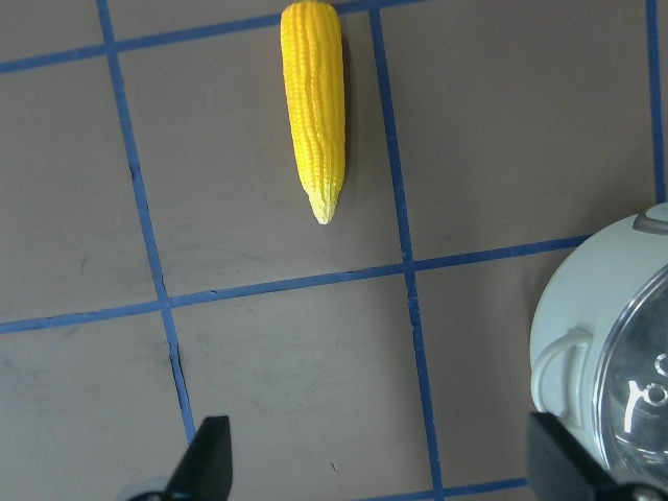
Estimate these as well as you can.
- With 40 centimetres more along my pointing direction, would I still be short of the corn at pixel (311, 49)? Yes or no?
- no
- How far do you have to raise or lower the gripper, in its own frame, to point straight at the corn?
- 19.6 centimetres up
- How far must the arm move sideways so the gripper is aligned with the corn?
- 3.3 centimetres left
